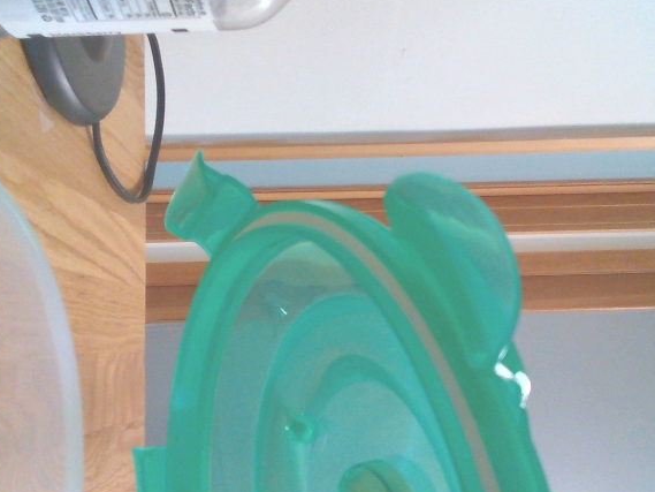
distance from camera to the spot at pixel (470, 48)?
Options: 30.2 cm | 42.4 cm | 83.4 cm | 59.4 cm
83.4 cm
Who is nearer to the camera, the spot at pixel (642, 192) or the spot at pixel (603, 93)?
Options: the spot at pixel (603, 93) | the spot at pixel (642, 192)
the spot at pixel (603, 93)
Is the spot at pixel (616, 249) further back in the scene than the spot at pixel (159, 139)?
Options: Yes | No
Yes
